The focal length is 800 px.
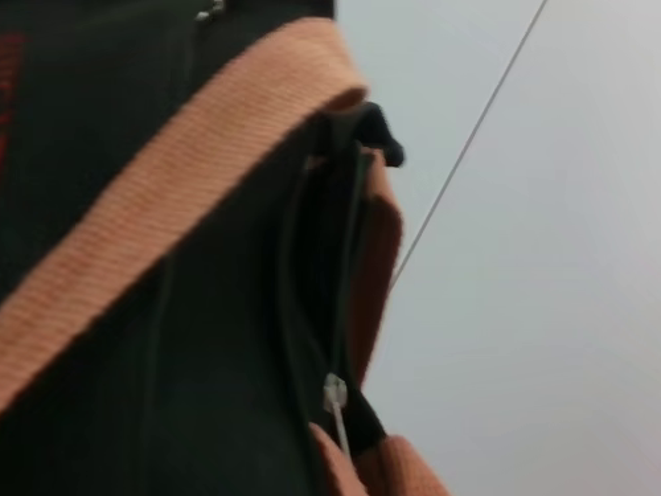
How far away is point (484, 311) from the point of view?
59.9cm

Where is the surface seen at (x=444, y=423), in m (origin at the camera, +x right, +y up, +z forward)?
(0.084, -0.129, 0.588)

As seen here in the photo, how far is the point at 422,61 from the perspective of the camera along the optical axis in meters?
0.681

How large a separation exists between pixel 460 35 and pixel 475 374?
28.6 centimetres

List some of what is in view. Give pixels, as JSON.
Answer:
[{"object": "zipper", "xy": [335, 393]}]

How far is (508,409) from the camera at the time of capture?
57.4 centimetres

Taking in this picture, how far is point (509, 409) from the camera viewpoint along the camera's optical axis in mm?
574

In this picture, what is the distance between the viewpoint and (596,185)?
1.948 feet

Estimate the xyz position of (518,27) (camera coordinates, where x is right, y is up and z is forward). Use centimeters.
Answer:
(15.5, 18.1, 65.6)

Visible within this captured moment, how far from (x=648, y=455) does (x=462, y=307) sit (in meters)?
0.161

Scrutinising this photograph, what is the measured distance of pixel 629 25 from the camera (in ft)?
2.031

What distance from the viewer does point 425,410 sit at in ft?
1.957

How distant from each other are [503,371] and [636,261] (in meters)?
0.122

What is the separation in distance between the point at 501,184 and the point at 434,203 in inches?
2.15

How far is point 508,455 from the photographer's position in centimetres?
56.7
